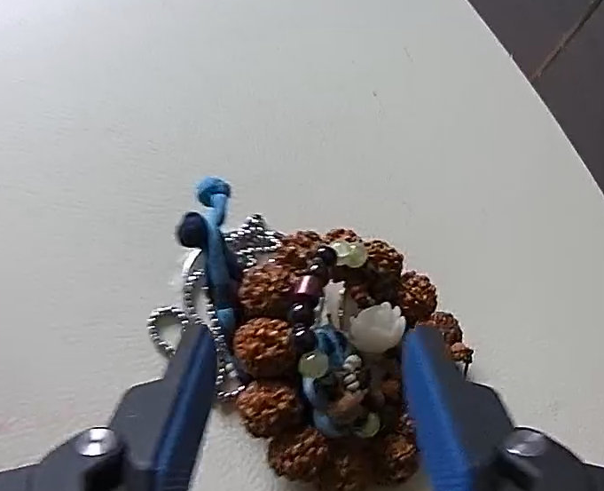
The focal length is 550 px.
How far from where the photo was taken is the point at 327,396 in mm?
153

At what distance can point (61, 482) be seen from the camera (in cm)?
6.9

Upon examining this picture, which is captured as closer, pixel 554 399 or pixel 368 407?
pixel 368 407

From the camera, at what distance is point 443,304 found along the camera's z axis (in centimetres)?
21.2

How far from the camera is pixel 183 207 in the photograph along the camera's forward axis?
20.1 cm

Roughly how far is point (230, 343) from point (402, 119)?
0.456 feet

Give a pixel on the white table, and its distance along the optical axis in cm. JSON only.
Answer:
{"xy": [37, 130], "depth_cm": 19.7}

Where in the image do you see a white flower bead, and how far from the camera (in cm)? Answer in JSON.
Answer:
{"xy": [381, 323], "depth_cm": 17.8}

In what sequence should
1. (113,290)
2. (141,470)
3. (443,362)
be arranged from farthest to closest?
(113,290) → (443,362) → (141,470)

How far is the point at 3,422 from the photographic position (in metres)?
0.150

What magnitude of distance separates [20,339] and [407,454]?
0.433 feet

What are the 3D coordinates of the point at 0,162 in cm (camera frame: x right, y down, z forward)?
(-11.7, -3.0, 18.7)

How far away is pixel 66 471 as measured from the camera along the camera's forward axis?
0.072 m

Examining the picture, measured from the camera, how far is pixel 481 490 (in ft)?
0.238

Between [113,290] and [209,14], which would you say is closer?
[113,290]

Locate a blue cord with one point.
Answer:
(215, 237)

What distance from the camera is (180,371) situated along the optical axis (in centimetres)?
10.0

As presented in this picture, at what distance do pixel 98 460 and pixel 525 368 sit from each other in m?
0.181

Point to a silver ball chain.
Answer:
(156, 320)

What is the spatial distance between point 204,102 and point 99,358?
115 mm

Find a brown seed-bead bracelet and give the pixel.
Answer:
[277, 339]

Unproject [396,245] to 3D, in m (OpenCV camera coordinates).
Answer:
(0.038, 0.000, 0.219)
